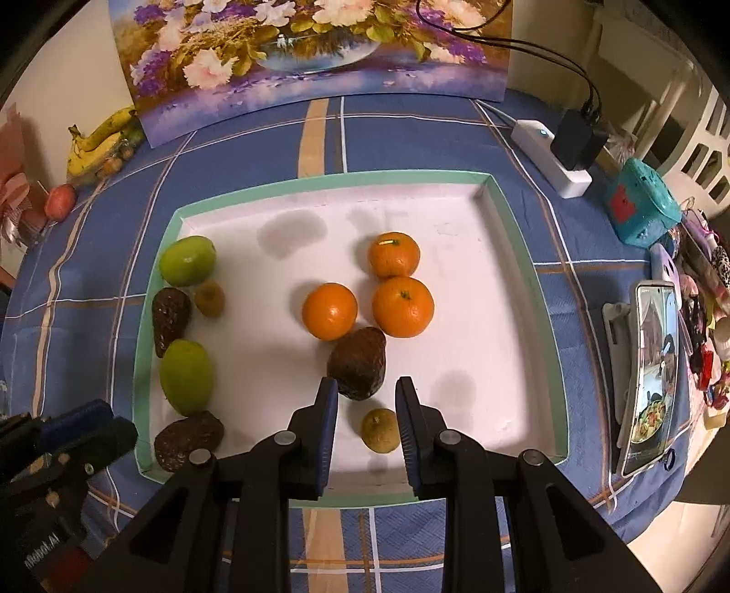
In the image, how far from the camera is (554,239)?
0.211 meters

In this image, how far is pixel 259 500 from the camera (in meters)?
0.052

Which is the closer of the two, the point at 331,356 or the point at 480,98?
the point at 331,356

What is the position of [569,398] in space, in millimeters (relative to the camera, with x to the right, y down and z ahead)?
(156, 65, 164)

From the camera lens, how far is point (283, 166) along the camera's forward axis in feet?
0.809

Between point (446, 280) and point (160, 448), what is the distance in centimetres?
23.7

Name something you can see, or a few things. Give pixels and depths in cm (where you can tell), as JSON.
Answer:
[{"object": "small brown fruit", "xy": [210, 297], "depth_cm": 18.2}, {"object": "flower painting", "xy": [314, 59]}, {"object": "small brownish-green fruit", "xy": [379, 429], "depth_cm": 14.6}, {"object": "teal box", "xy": [640, 202]}, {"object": "dark brown avocado", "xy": [187, 439], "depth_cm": 14.0}, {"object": "stand", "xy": [617, 357]}]

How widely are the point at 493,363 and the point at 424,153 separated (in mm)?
214

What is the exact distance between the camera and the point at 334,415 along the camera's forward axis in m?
0.101

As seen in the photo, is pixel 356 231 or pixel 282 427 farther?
pixel 356 231

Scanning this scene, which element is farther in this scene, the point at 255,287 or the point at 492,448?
the point at 255,287

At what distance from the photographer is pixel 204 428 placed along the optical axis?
0.148m

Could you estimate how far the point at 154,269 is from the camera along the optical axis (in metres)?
0.184

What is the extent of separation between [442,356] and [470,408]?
39 millimetres

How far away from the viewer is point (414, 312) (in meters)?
0.159

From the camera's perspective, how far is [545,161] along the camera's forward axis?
23.6 centimetres

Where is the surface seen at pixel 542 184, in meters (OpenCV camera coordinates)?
(0.198, -0.143, 0.241)

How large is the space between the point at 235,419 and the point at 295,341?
0.231 ft
